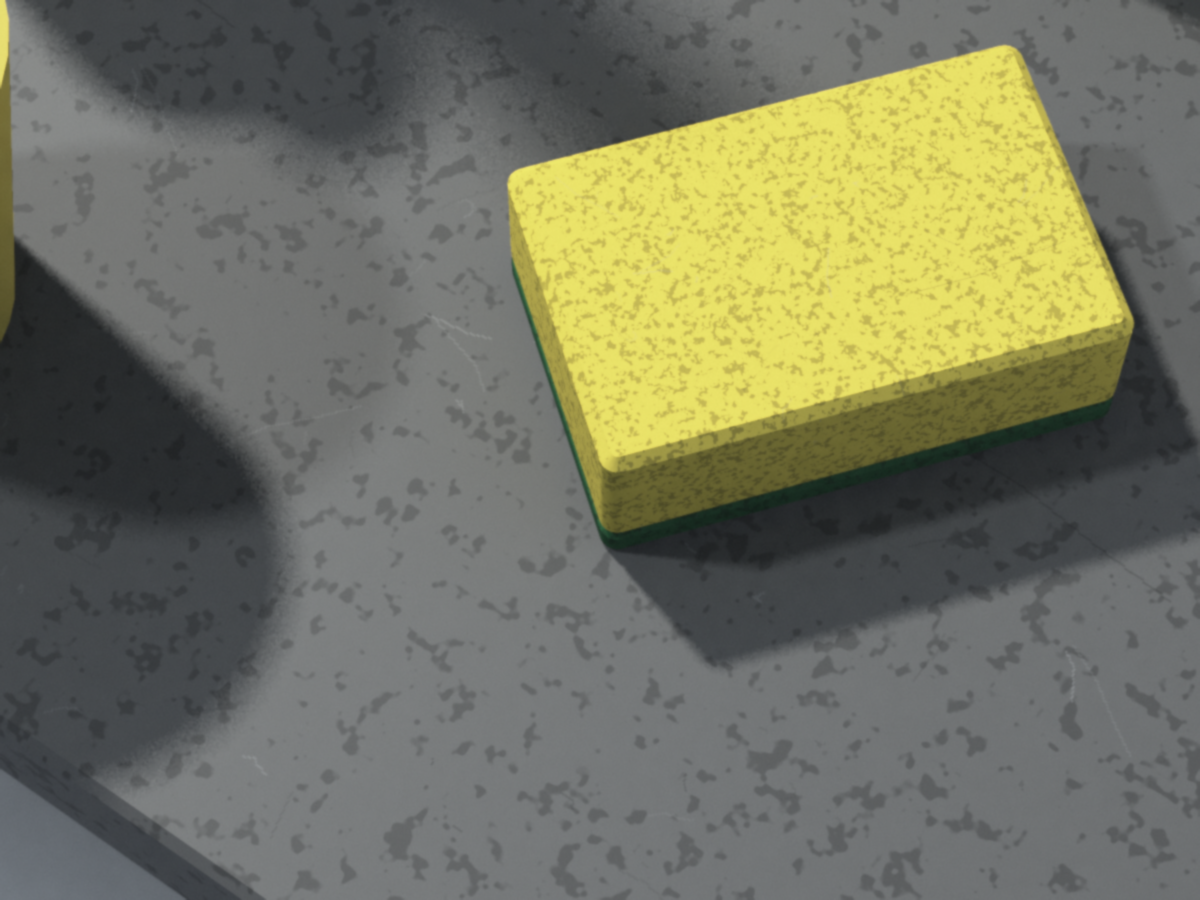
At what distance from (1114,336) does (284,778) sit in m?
0.163

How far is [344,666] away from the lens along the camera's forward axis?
0.596 meters

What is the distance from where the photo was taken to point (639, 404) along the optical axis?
0.581 meters

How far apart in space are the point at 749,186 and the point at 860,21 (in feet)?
0.233

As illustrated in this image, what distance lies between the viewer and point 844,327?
0.588 meters

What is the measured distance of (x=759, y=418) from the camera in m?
0.580

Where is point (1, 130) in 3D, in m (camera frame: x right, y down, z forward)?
(-0.100, -0.053, 0.565)

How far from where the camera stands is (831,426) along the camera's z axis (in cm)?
58.6

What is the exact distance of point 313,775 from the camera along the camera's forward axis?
1.926 ft

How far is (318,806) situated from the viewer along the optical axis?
0.585m

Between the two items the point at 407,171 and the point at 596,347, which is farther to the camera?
the point at 407,171

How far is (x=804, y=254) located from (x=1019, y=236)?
38 millimetres

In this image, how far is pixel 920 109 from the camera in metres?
0.608

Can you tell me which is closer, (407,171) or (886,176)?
(886,176)

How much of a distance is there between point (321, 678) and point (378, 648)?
0.037 feet

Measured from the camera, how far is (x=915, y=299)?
1.938ft

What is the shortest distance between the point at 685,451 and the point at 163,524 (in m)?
0.098

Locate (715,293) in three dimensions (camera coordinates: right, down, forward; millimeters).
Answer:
(20, -27, 591)

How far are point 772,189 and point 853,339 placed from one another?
33 mm

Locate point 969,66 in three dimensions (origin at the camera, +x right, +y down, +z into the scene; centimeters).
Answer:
(6.7, -6.9, 61.2)
